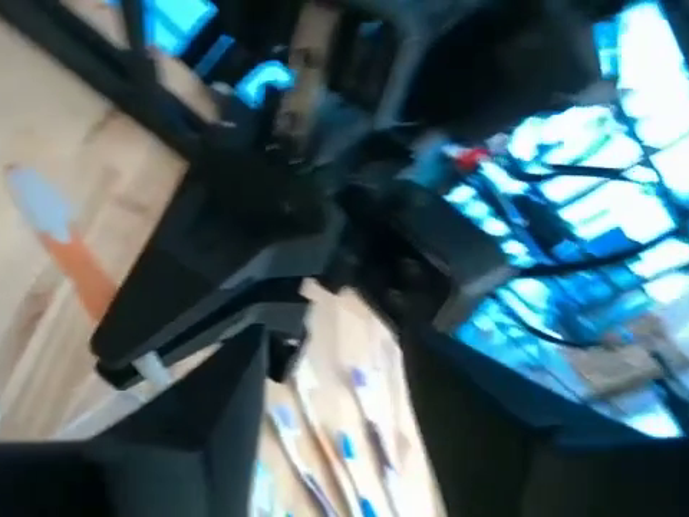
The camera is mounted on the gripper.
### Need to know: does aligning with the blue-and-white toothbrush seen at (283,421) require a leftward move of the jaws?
Yes.

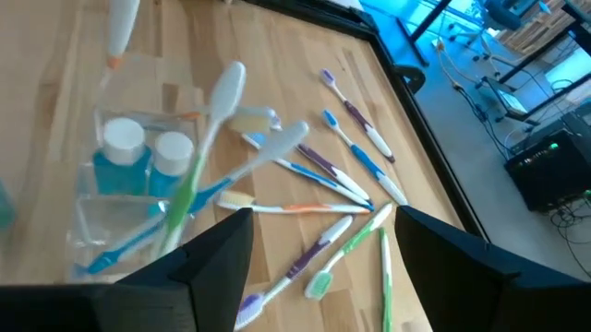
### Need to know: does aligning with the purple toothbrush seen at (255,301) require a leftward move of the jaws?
Yes.

